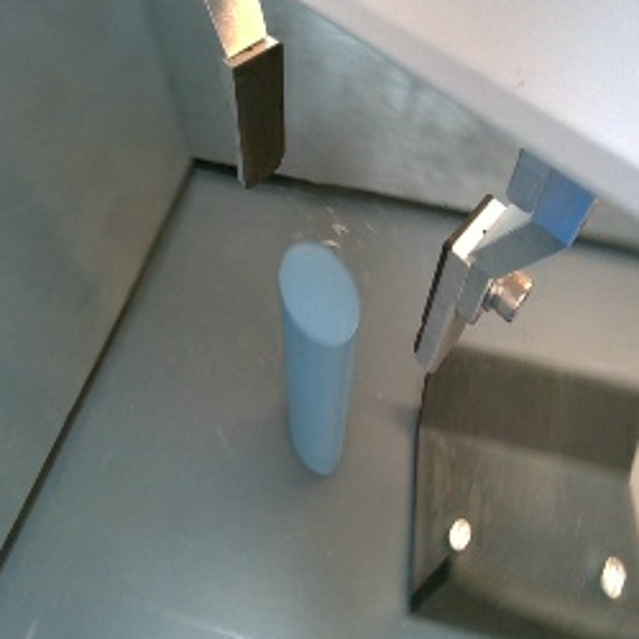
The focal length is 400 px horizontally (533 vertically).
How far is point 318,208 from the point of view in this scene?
333 mm

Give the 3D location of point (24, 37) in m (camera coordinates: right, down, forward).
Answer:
(-0.185, -0.133, 0.247)

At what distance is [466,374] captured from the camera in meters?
0.230

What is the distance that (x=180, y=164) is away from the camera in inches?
13.24

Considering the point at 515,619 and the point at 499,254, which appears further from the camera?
the point at 515,619

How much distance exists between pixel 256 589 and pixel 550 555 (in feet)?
0.503

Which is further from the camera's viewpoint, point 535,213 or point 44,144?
point 44,144

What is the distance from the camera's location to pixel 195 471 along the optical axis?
0.230m

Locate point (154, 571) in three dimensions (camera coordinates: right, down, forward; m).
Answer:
(-0.086, 0.099, 0.205)

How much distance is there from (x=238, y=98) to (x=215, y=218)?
0.671 ft

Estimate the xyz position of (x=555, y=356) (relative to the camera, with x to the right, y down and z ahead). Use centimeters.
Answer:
(16.1, 1.9, 27.3)

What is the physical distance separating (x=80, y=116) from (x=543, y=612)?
0.332 meters

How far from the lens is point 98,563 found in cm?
20.6

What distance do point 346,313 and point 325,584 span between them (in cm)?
11.5

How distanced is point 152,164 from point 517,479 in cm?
30.3

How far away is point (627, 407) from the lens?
221 mm

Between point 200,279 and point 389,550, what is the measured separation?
0.621 ft

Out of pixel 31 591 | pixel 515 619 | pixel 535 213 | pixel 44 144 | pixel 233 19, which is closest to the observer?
pixel 535 213

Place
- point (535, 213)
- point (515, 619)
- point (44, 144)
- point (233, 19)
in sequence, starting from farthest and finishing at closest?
point (44, 144), point (515, 619), point (233, 19), point (535, 213)

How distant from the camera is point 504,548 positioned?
0.685ft

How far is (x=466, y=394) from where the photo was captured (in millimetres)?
232

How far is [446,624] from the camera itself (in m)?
0.193

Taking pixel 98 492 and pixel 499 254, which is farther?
pixel 98 492
